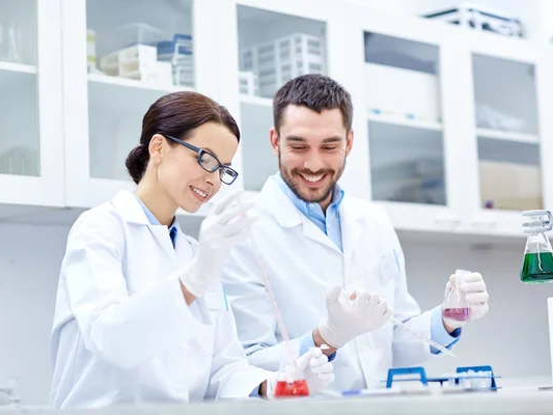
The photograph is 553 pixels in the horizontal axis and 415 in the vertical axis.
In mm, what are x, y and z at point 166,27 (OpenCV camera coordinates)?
(-319, -522, 2704)

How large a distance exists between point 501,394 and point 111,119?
5.40 feet

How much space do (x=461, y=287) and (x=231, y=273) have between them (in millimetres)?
575

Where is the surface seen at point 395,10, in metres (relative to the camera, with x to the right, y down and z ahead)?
(0.48, -0.79, 3.76)

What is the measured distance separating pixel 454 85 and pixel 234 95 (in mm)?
930

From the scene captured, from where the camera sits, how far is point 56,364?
186 cm

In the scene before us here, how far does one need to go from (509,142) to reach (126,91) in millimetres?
1537

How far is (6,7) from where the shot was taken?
2420mm

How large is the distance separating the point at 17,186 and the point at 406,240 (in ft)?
5.30

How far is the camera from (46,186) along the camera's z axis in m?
2.40

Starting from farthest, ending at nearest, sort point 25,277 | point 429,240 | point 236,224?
point 429,240, point 25,277, point 236,224

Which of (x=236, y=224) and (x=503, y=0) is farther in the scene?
(x=503, y=0)

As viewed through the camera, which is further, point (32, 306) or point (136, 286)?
point (32, 306)

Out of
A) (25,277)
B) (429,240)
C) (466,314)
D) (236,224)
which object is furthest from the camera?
(429,240)

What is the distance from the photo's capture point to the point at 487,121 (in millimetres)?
3416

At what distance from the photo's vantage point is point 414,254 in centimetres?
362

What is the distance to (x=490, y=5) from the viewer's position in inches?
156

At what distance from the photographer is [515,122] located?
138 inches

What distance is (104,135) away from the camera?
2540mm

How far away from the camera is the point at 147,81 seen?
2651 mm

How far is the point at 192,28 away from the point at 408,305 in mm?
1015

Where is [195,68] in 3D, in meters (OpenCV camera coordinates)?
(-0.24, -0.40, 2.72)

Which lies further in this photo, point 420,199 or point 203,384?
point 420,199
